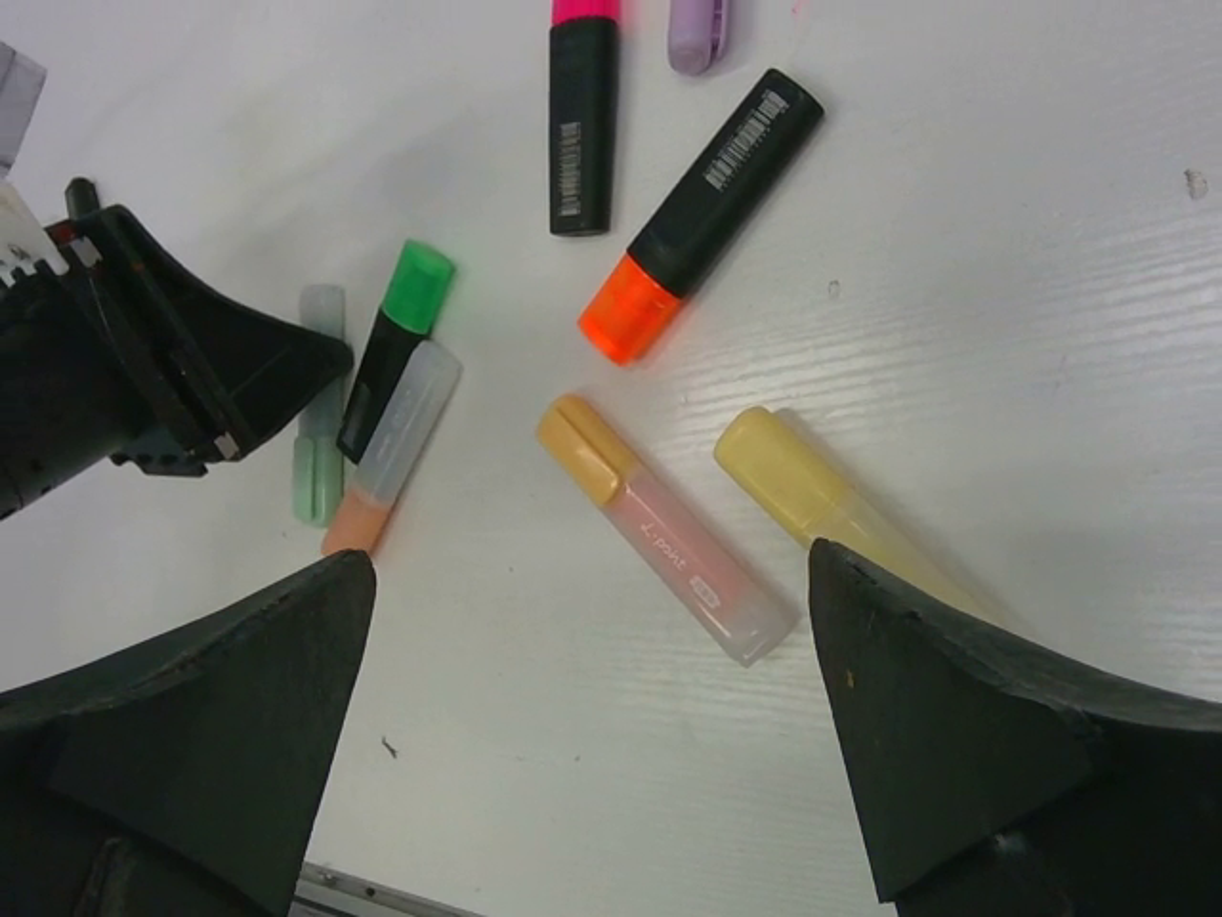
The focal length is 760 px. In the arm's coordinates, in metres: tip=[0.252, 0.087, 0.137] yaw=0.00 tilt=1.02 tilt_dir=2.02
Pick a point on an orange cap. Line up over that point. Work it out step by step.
Orange cap: at (623, 314)
Where the gripper would land: (783, 525)
Offset right in the image ≈ -0.056 m
Offset up in the image ≈ 0.070 m
Image right, in the arm's axes = (cos(yaw), sin(yaw)) = (cos(0.00), sin(0.00)) = (1.000, 0.000)
Image up, in the arm's axes = (-sin(yaw), cos(yaw)) = (0.000, 1.000)
Move = offset right × image right + offset up × image up = -0.056 × (1.000, 0.000) + 0.070 × (0.000, 1.000) = (-0.056, 0.070) m
Goal = tip + move = (0.252, 0.087) + (-0.056, 0.070) = (0.196, 0.157) m
Distance to move = √((-0.056)² + 0.070²) = 0.090 m
Already lined up (within 0.02 m)? 0.090 ≥ 0.02, so no
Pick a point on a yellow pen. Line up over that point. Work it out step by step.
Yellow pen: at (802, 480)
Where the gripper would land: (783, 525)
Offset right in the image ≈ 0.006 m
Offset up in the image ≈ 0.013 m
Image right, in the arm's axes = (cos(yaw), sin(yaw)) = (cos(0.00), sin(0.00)) = (1.000, 0.000)
Image up, in the arm's axes = (-sin(yaw), cos(yaw)) = (0.000, 1.000)
Move = offset right × image right + offset up × image up = 0.006 × (1.000, 0.000) + 0.013 × (0.000, 1.000) = (0.006, 0.013) m
Goal = tip + move = (0.252, 0.087) + (0.006, 0.013) = (0.258, 0.100) m
Distance to move = √(0.006² + 0.013²) = 0.014 m
Already lined up (within 0.02 m)? 0.014 < 0.02, so yes
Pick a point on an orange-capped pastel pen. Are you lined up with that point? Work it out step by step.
Orange-capped pastel pen: at (589, 444)
Where the gripper would land: (783, 525)
Offset right in the image ≈ -0.073 m
Offset up in the image ≈ 0.026 m
Image right, in the arm's axes = (cos(yaw), sin(yaw)) = (cos(0.00), sin(0.00)) = (1.000, 0.000)
Image up, in the arm's axes = (-sin(yaw), cos(yaw)) = (0.000, 1.000)
Move = offset right × image right + offset up × image up = -0.073 × (1.000, 0.000) + 0.026 × (0.000, 1.000) = (-0.073, 0.026) m
Goal = tip + move = (0.252, 0.087) + (-0.073, 0.026) = (0.179, 0.113) m
Distance to move = √((-0.073)² + 0.026²) = 0.077 m
Lined up (within 0.02 m)? 0.077 ≥ 0.02, so no
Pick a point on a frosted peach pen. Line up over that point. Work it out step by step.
Frosted peach pen: at (394, 449)
Where the gripper would land: (783, 525)
Offset right in the image ≈ -0.181 m
Offset up in the image ≈ 0.026 m
Image right, in the arm's axes = (cos(yaw), sin(yaw)) = (cos(0.00), sin(0.00)) = (1.000, 0.000)
Image up, in the arm's axes = (-sin(yaw), cos(yaw)) = (0.000, 1.000)
Move = offset right × image right + offset up × image up = -0.181 × (1.000, 0.000) + 0.026 × (0.000, 1.000) = (-0.181, 0.026) m
Goal = tip + move = (0.252, 0.087) + (-0.181, 0.026) = (0.071, 0.113) m
Distance to move = √((-0.181)² + 0.026²) = 0.183 m
Already lined up (within 0.02 m)? 0.183 ≥ 0.02, so no
